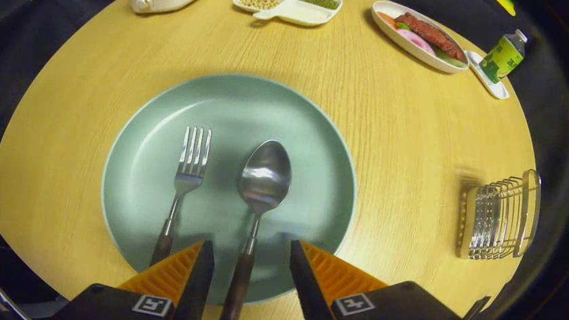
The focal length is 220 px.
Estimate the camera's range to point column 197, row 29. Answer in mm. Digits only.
250
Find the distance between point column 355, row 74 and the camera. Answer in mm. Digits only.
240
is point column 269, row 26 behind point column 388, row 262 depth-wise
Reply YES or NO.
YES
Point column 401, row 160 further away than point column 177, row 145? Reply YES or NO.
YES
